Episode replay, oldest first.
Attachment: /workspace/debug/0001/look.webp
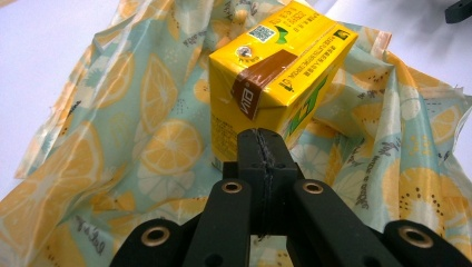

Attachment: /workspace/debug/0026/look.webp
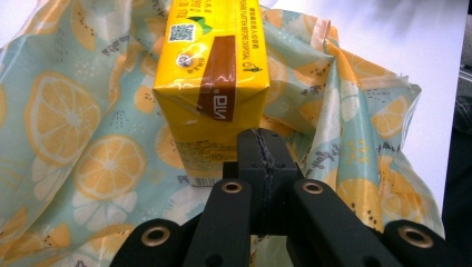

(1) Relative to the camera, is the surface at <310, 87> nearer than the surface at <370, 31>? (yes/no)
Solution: Yes
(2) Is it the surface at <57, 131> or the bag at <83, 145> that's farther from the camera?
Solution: The bag at <83, 145>
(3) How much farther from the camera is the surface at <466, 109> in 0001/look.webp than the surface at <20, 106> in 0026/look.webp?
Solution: 4.9 centimetres
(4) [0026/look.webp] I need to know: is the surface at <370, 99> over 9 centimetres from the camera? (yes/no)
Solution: Yes
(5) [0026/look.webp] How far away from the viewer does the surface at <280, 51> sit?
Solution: 15.0 centimetres
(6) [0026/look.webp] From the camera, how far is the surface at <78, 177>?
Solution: 16.9 centimetres
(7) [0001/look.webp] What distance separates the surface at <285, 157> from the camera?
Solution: 8.1 centimetres
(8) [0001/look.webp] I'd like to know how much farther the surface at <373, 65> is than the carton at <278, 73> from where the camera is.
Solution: 6.1 centimetres
